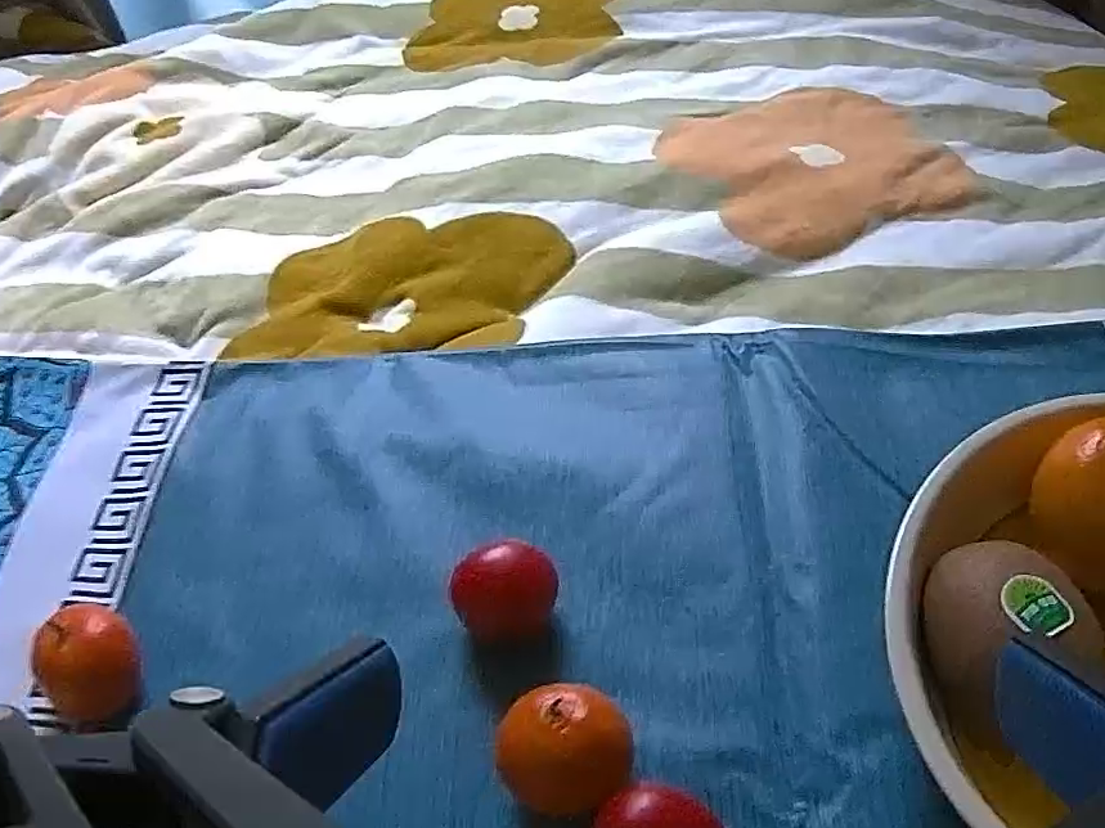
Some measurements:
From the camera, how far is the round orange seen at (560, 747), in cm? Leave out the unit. 23.6
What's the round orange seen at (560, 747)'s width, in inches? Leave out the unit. 1.4
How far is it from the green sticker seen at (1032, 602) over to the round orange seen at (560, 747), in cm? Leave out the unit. 13.1
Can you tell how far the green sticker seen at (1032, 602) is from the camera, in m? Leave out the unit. 0.246
